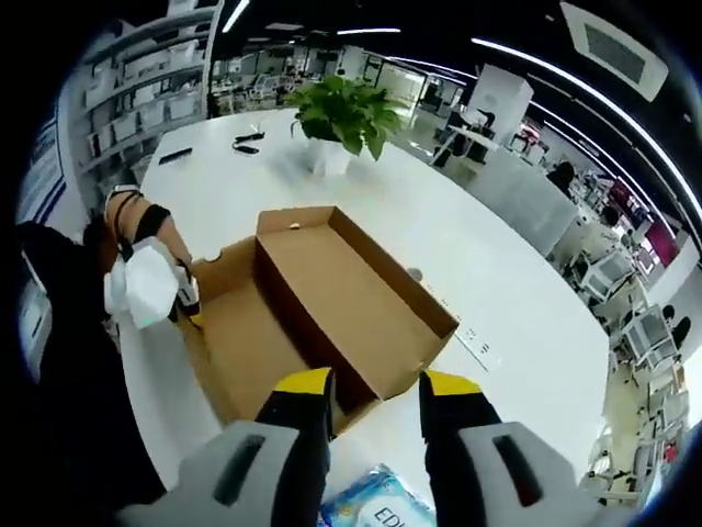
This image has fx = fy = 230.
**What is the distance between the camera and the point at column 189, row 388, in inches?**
8.8

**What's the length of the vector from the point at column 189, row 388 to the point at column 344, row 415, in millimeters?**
230

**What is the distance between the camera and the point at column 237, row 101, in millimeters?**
3432

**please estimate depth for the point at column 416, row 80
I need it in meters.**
4.239

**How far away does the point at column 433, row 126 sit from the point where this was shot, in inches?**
176.1

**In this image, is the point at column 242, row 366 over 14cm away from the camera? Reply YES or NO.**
YES

